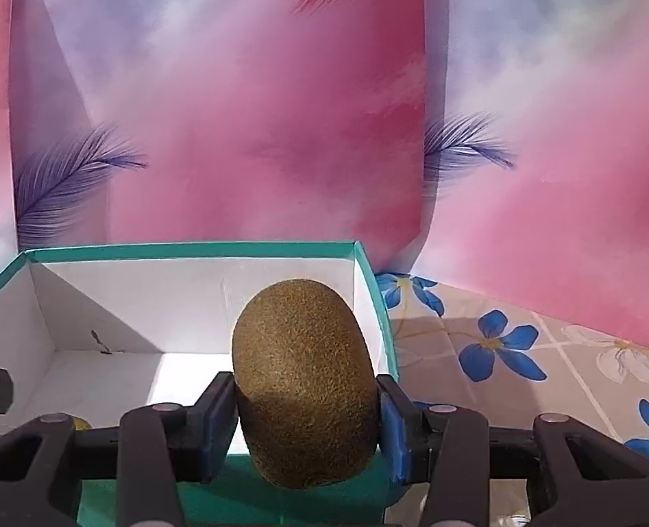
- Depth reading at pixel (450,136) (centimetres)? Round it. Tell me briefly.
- The camera is 49cm from pixel (450,136).
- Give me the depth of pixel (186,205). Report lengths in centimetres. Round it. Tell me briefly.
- Depth: 48cm.
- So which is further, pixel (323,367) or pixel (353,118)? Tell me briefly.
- I'd go with pixel (353,118).
